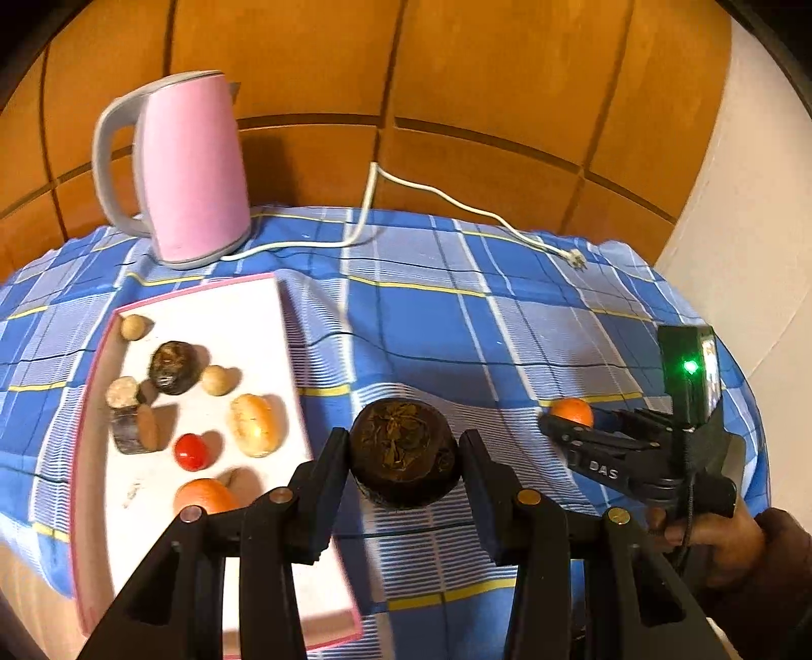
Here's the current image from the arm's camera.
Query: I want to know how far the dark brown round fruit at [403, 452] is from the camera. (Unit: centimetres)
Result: 10.6 cm.
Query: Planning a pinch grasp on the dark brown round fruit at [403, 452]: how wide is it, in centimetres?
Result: 3.9 cm.
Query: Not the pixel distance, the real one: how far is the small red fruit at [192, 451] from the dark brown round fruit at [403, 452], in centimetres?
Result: 14.8 cm.
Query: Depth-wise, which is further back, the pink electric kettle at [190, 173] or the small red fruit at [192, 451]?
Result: The pink electric kettle.
